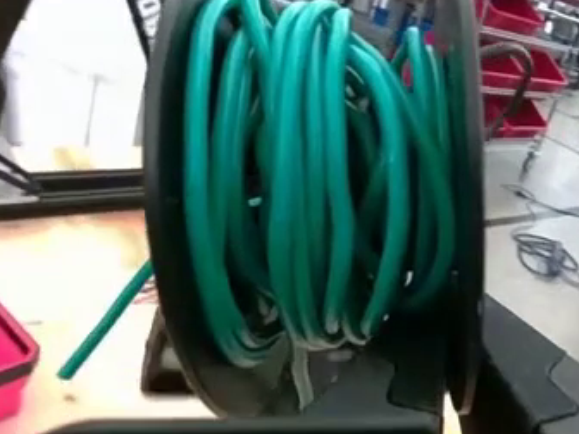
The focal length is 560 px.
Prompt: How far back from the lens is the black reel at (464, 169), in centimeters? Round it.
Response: ~8 cm

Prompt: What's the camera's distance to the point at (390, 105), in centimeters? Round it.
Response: ~9 cm

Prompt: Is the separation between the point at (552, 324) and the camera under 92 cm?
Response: no

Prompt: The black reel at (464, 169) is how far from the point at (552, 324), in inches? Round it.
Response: ~90 in

